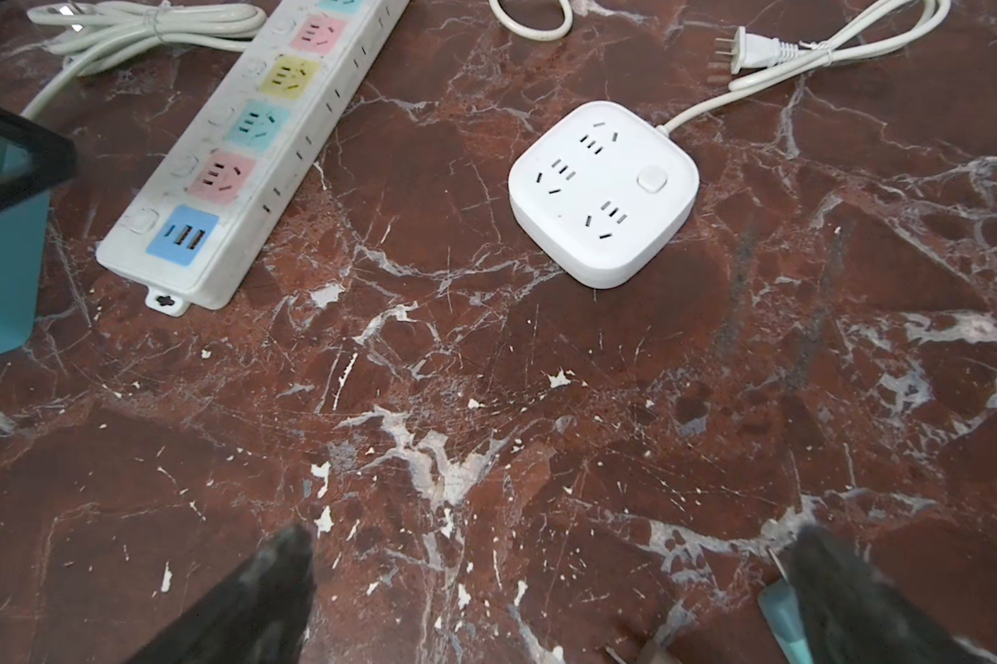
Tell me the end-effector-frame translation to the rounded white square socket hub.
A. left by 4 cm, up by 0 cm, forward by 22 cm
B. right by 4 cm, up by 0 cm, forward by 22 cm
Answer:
B. right by 4 cm, up by 0 cm, forward by 22 cm
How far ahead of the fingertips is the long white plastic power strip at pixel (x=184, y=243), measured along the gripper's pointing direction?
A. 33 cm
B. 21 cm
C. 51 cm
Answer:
B. 21 cm
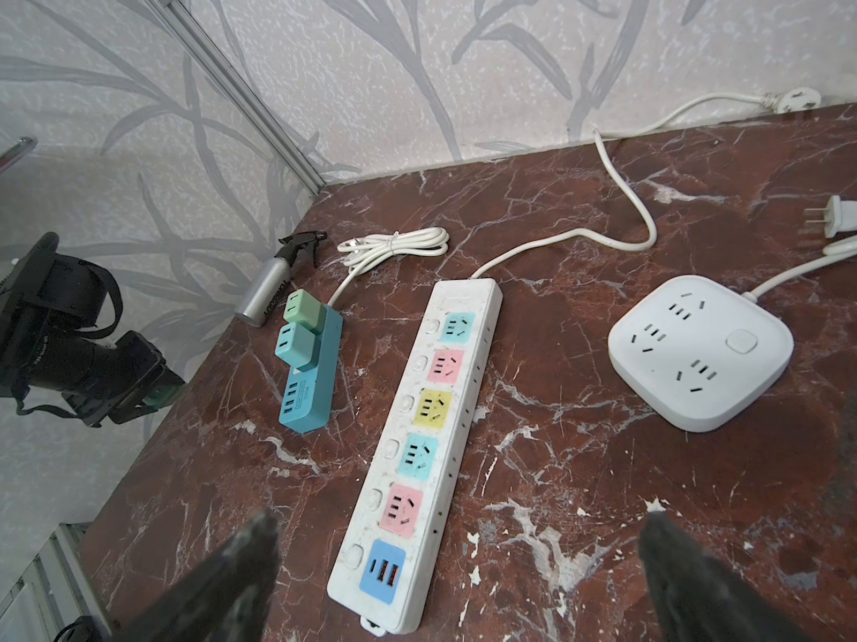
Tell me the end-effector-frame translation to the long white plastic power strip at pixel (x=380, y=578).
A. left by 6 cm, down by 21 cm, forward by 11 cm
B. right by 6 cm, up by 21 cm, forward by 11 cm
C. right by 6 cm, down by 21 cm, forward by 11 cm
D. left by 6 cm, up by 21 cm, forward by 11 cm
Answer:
A. left by 6 cm, down by 21 cm, forward by 11 cm
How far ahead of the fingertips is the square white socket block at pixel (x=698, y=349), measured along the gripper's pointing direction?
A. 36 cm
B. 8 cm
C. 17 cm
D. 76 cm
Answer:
C. 17 cm
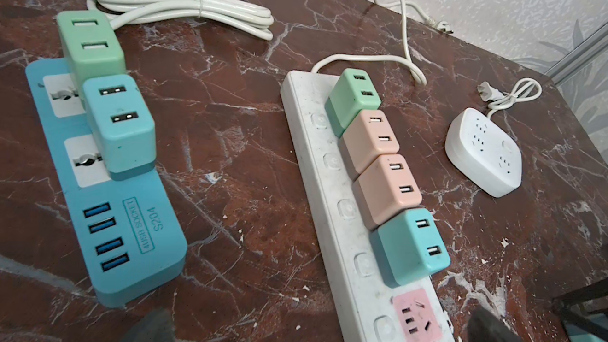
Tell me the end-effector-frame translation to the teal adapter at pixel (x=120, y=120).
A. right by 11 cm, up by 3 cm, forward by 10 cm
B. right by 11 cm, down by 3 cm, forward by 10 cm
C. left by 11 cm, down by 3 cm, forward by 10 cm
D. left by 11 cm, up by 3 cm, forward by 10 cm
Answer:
D. left by 11 cm, up by 3 cm, forward by 10 cm
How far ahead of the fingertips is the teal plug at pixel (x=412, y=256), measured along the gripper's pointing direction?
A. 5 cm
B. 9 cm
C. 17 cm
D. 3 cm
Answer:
B. 9 cm
